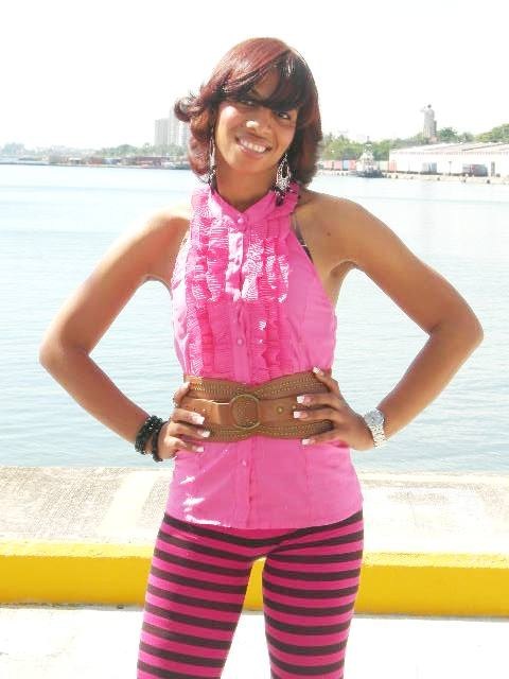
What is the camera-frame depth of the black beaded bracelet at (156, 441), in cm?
337.0
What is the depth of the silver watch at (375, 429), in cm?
334.0
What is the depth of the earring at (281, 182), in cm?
331.0
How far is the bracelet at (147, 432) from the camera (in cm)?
337.0
